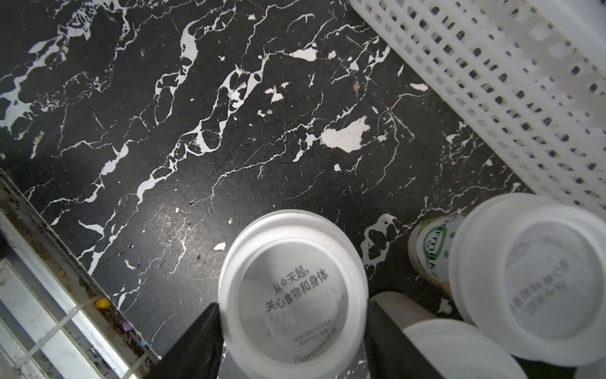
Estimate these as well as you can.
Looking through the camera, the point at [283, 163] is about seventeen centimetres away.
For the point at [507, 355] versus the point at [69, 190], the deeper object is the point at [69, 190].
Out of the point at [441, 263] and the point at [50, 99], the one further from the camera is the point at [50, 99].
By my estimate, the point at [502, 96] is twelve centimetres from the camera.
The camera sees the point at [71, 183] at a depth of seventeen centimetres.
The Euclidean distance from the point at [69, 190] to the point at [441, 263] measures twenty-seven centimetres.
Taking depth into account, the point at [50, 99] and the point at [71, 183] are seven centimetres apart.
